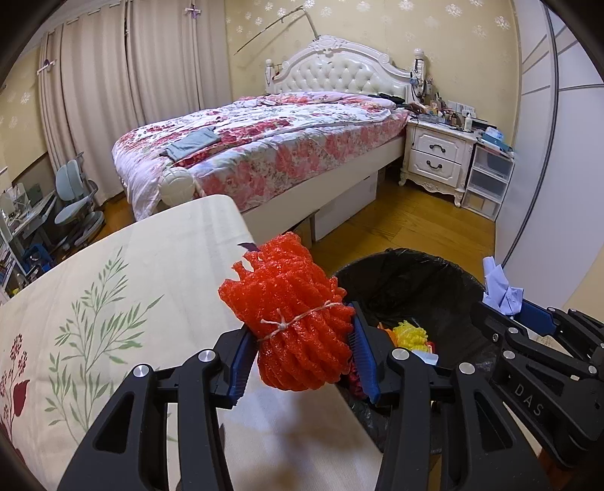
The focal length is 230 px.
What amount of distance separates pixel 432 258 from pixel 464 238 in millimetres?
1203

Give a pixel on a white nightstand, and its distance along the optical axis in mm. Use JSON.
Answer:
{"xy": [438, 155], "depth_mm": 1337}

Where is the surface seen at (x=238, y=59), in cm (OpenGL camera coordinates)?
(-88.6, 265.7, -225.1)

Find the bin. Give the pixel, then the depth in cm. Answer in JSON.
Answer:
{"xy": [415, 272], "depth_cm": 32.0}

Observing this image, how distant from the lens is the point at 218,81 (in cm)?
226.7

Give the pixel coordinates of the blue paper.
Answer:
[502,289]

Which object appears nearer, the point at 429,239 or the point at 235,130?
the point at 235,130

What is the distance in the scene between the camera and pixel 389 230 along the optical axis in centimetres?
126.9

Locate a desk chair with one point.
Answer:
[76, 204]

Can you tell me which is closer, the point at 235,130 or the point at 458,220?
the point at 235,130

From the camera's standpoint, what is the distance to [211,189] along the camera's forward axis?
57.1 centimetres

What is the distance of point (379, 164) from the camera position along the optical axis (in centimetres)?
132.7

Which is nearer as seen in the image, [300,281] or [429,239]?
[300,281]

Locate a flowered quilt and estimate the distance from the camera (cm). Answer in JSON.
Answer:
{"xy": [264, 140], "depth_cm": 67.2}

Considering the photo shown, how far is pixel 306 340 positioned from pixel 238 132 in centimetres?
76.5

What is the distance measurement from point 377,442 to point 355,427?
0.09 m

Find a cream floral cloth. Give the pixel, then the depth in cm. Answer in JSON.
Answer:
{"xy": [113, 302], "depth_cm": 18.2}

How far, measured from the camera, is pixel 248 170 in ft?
2.10

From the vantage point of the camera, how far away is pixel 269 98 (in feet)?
5.31

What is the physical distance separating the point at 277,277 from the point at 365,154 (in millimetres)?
1230

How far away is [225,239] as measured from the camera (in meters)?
0.25

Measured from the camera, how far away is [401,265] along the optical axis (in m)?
0.32

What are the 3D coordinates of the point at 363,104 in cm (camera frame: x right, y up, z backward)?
(39.3, 97.3, -124.8)
